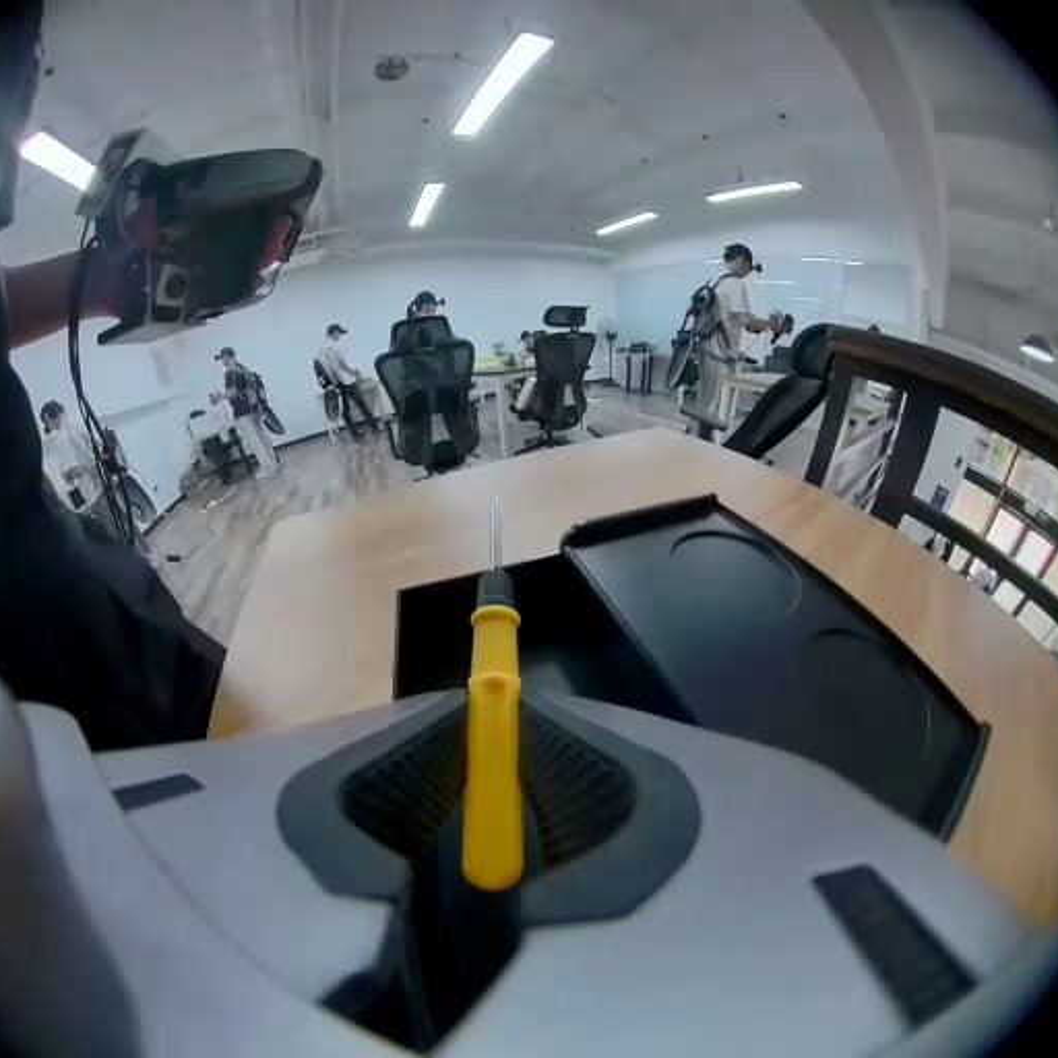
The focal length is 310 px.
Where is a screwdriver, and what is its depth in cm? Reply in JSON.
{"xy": [494, 802], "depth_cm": 8.2}
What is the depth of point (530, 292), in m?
4.599
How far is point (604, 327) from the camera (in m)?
4.992
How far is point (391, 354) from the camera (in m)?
1.390
